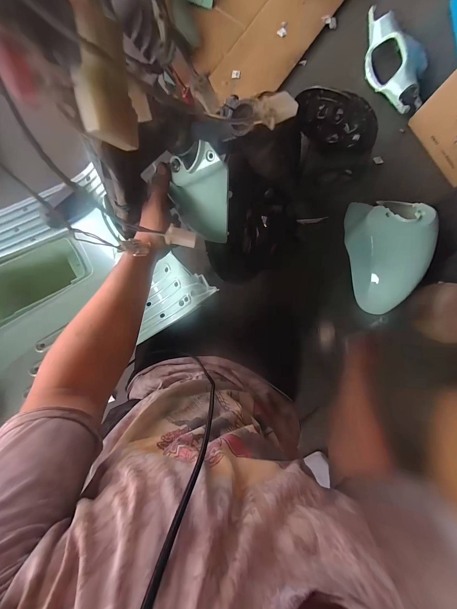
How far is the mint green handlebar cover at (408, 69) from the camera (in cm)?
81.3
